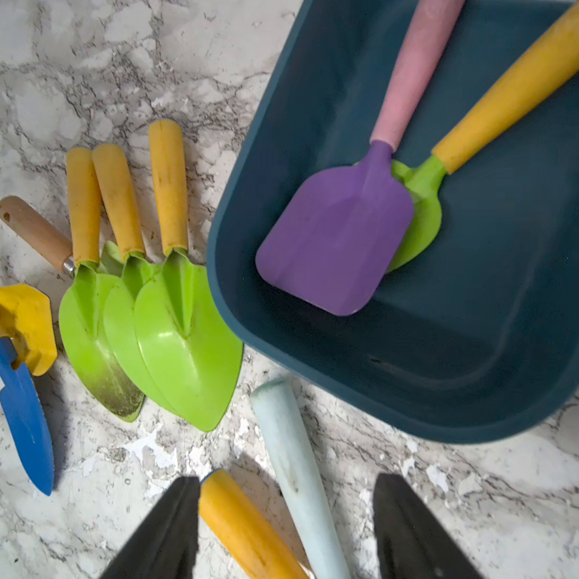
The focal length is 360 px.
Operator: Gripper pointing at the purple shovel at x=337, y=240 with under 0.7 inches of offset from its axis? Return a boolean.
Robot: False
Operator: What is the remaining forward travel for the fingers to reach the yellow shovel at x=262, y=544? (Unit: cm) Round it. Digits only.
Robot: 5
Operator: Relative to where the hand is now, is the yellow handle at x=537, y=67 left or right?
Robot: right
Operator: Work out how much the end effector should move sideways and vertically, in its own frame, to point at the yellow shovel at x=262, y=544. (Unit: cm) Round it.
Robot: 1 to the left / 11 down
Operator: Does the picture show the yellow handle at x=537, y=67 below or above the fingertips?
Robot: Above
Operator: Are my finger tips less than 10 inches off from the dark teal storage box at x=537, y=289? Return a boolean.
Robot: True
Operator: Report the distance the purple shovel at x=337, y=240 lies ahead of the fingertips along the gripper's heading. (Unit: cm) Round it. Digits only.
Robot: 13
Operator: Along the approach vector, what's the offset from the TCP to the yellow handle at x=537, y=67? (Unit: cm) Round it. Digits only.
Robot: 13
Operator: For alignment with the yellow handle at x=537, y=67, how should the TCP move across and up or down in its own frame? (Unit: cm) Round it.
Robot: 12 to the right / 10 up
